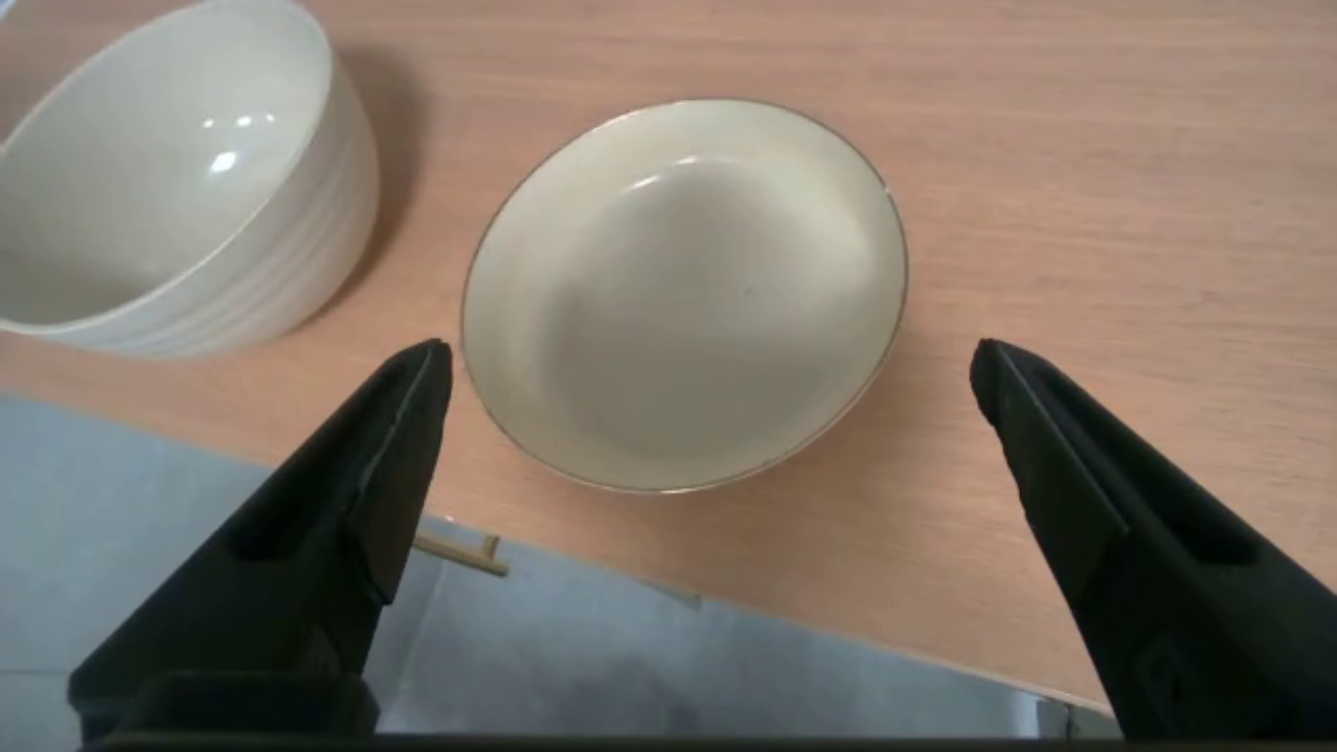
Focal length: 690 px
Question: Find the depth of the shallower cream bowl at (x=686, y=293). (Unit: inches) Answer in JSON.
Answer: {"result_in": 9.6}

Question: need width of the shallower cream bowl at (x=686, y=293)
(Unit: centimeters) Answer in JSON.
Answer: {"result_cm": 15.3}

